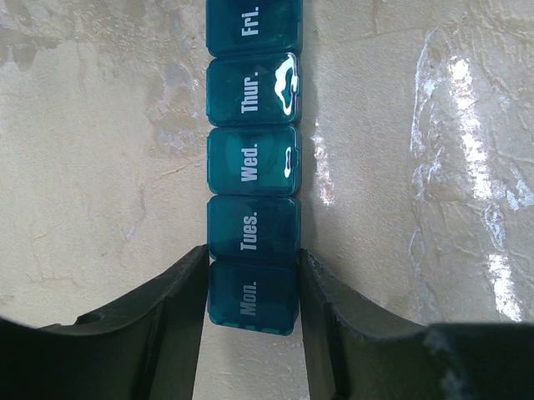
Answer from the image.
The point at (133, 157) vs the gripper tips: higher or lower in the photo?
Higher.

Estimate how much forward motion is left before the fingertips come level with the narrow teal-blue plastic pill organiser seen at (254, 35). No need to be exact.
Approximately 6 cm.

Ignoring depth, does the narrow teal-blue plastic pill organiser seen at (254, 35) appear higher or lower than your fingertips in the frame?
Higher.

